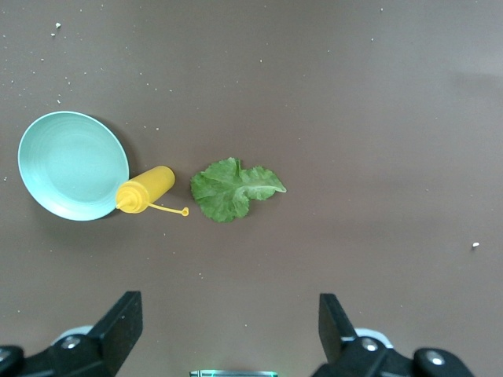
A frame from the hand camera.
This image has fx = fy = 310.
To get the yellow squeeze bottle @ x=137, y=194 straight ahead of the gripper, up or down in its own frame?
up
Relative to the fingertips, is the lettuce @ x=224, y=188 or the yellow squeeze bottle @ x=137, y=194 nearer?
the yellow squeeze bottle
